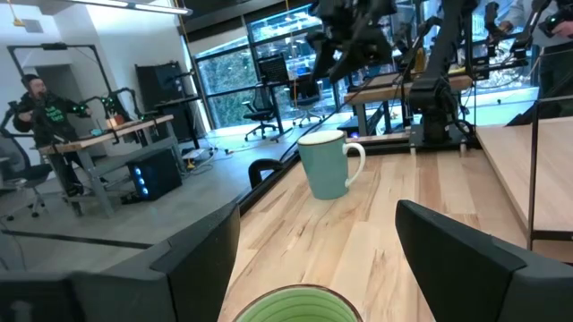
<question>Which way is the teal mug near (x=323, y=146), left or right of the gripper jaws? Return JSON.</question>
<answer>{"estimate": "right"}</answer>
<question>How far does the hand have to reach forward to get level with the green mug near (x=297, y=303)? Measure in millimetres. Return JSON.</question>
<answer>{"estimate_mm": 62}</answer>
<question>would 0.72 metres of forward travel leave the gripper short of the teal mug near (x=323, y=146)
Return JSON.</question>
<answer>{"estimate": false}</answer>
